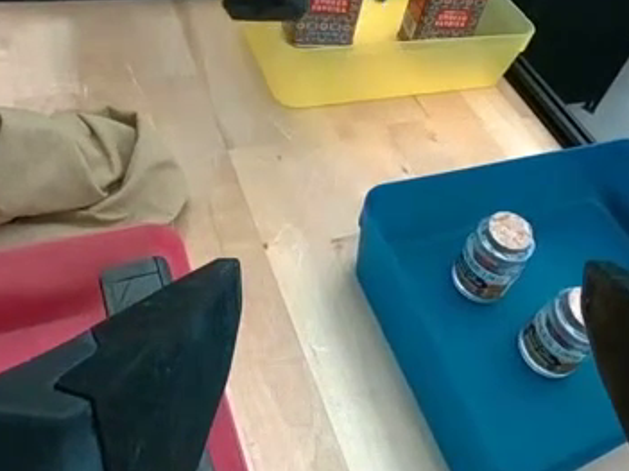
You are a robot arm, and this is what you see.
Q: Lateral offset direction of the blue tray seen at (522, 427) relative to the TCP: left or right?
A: right
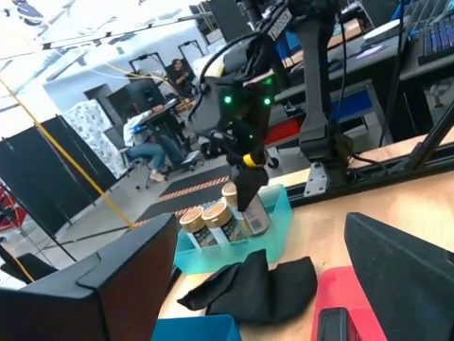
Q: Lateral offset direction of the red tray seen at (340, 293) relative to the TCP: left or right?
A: right
